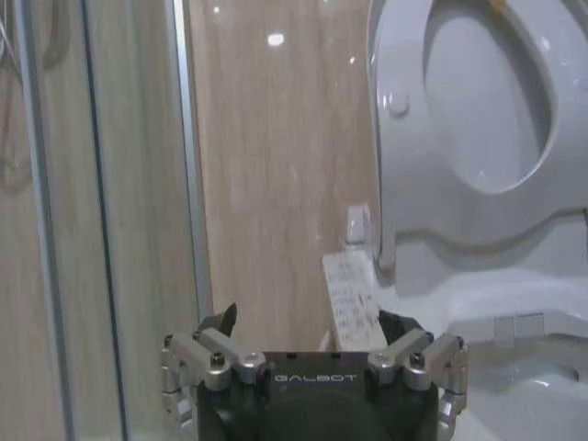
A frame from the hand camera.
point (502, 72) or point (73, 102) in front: point (502, 72)
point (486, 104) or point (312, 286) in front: point (486, 104)
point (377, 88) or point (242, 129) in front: point (377, 88)
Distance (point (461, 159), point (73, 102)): 94 cm
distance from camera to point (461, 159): 54 cm
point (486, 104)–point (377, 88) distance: 21 cm
